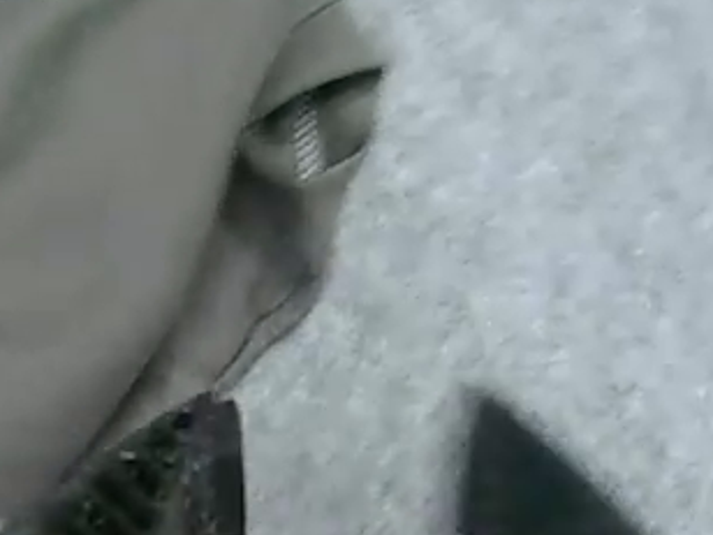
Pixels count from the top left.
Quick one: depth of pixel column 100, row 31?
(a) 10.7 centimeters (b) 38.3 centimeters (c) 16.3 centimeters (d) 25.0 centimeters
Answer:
(d)
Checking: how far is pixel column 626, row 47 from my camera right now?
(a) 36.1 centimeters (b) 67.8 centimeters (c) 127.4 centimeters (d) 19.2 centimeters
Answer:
(a)
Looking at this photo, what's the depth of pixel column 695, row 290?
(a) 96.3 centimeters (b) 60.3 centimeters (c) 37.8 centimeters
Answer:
(c)
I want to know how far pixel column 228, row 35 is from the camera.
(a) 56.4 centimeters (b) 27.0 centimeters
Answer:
(b)
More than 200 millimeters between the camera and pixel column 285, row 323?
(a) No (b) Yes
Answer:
(b)
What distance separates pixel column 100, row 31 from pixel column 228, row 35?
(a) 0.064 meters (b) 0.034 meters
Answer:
(b)
